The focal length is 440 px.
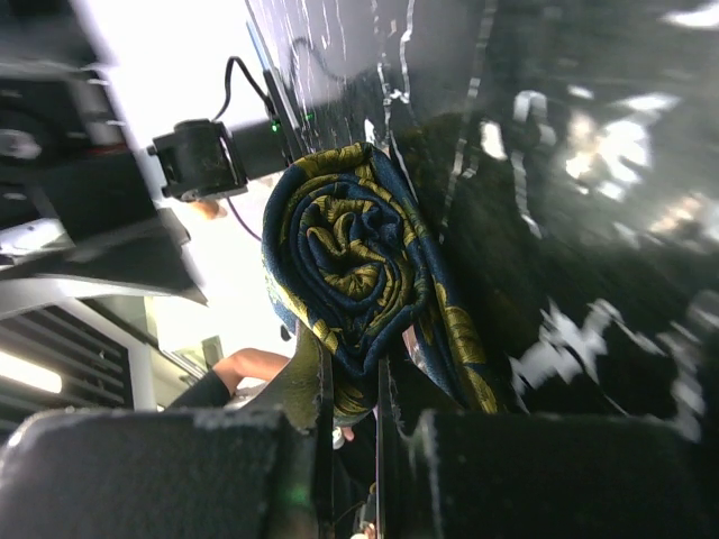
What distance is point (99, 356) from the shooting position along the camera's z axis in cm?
355.4

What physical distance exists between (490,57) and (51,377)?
3.629 m

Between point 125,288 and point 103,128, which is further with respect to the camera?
point 103,128

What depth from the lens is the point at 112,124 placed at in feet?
0.713

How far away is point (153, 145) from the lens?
0.487 m

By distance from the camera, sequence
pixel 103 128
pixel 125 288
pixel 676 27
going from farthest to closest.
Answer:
pixel 103 128 → pixel 125 288 → pixel 676 27

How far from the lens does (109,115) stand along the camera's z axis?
21.5 centimetres

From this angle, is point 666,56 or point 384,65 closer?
point 666,56

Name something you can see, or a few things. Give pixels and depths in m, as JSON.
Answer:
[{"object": "coil", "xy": [348, 264], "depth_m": 0.131}]

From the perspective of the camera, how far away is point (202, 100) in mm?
758

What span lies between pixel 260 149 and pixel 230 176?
0.155ft

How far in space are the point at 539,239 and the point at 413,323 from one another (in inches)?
2.06

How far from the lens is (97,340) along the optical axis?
12.043ft

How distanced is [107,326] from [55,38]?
4.238 m

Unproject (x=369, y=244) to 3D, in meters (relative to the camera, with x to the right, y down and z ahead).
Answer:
(0.001, -0.009, 0.131)

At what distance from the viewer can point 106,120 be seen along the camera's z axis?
21.5 cm

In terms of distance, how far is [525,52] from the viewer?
6.0 cm

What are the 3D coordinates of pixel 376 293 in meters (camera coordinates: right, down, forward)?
(0.004, 0.005, 0.121)
